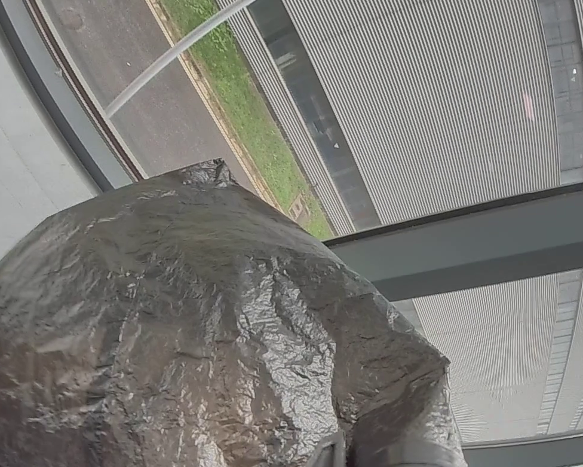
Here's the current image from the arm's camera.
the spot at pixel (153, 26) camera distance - 57.2 centimeters
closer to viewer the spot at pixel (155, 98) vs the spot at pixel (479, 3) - the spot at pixel (479, 3)
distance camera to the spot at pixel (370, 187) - 64.4 centimeters
